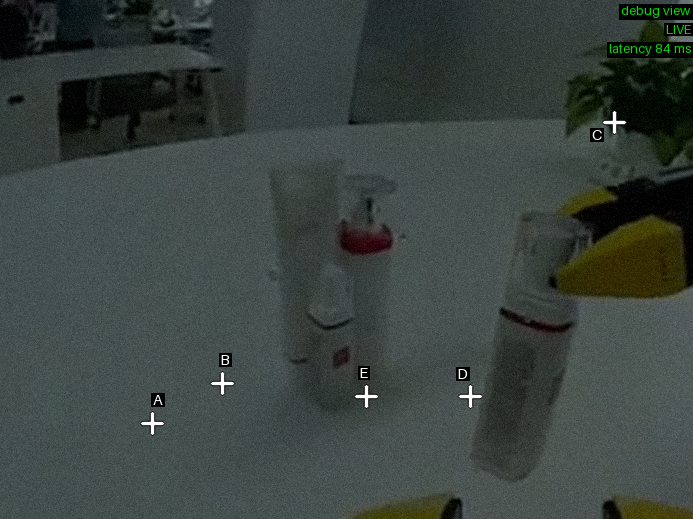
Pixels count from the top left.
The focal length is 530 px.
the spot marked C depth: 99.0 centimeters.
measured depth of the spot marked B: 42.5 centimeters.
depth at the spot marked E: 41.7 centimeters.
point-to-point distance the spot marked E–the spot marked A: 17.6 centimeters.
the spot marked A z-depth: 37.6 centimeters.
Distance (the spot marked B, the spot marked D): 20.9 centimeters.
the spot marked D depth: 41.9 centimeters.
